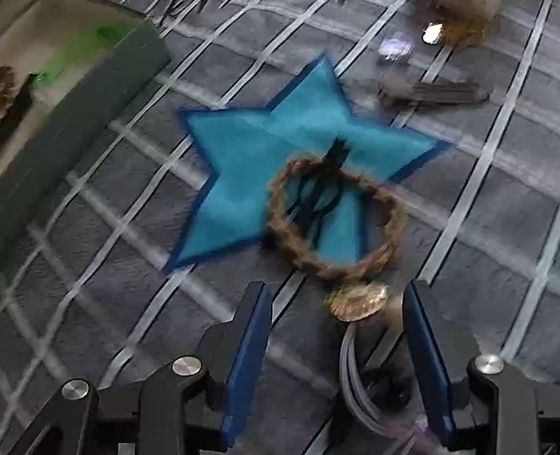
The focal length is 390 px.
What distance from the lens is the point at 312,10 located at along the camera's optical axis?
0.211m

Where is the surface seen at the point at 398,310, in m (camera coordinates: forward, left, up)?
(0.137, -0.043, -0.031)

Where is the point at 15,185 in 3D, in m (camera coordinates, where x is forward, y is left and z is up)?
(0.173, 0.145, 0.019)

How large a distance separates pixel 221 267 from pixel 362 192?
0.218ft

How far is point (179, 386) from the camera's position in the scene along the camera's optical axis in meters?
0.077

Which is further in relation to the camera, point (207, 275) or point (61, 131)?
point (61, 131)

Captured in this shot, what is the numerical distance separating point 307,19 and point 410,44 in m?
0.066

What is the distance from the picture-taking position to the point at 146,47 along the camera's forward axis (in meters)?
0.197

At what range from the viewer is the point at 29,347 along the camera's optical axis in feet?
0.535

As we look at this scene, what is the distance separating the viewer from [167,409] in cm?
7.0

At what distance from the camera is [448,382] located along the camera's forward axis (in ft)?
0.237

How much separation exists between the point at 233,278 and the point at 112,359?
0.068 meters

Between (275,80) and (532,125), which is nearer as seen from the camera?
(532,125)

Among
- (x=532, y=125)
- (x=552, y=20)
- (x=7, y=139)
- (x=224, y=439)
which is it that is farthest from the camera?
(x=7, y=139)

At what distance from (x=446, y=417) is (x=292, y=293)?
8.7 cm

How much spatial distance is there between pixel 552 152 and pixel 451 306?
9.1 centimetres

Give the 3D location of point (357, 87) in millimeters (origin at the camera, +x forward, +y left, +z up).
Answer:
(181, -38, 70)

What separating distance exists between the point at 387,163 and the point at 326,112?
0.041 m

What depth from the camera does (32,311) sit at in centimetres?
17.1

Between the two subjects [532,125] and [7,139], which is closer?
[532,125]

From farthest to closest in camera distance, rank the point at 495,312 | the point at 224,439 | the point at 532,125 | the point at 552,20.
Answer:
1. the point at 552,20
2. the point at 532,125
3. the point at 495,312
4. the point at 224,439

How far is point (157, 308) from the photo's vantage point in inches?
6.20

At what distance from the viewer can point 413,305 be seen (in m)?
0.103
